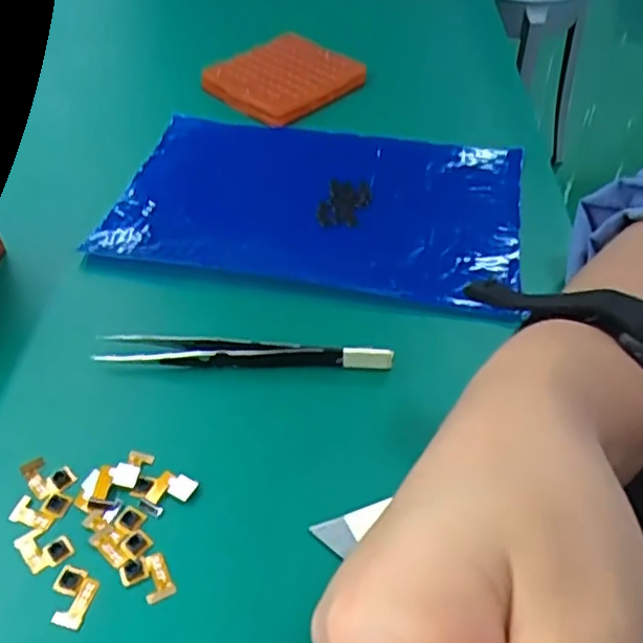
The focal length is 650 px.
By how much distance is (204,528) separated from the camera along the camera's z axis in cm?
23.4

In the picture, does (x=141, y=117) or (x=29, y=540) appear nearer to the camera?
(x=29, y=540)

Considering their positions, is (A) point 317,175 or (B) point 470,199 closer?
(B) point 470,199

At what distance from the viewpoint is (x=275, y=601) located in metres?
0.21

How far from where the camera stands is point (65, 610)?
0.700 ft

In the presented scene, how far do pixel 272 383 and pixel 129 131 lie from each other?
534 mm

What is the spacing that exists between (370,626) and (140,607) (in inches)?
5.03

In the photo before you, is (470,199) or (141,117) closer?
(470,199)

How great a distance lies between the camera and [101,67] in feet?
2.23

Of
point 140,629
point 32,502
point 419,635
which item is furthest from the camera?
point 32,502

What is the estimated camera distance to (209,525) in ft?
0.77

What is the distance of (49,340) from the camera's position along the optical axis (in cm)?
30.0

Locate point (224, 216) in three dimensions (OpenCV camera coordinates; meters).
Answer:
(-0.065, -0.071, 0.437)

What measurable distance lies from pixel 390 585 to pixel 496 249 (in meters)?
0.26

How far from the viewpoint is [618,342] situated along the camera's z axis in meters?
0.19

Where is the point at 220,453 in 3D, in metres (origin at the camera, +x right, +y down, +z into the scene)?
(-0.040, 0.052, 0.255)

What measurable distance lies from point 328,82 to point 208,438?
286mm

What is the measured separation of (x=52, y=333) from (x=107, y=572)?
126 mm

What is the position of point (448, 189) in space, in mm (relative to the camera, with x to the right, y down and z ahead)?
(75, -79, 386)

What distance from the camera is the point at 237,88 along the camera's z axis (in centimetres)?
44.0

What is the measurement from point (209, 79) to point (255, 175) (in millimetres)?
85

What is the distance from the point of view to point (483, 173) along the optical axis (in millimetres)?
377

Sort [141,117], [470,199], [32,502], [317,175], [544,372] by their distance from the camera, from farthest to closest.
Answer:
[141,117] → [317,175] → [470,199] → [32,502] → [544,372]
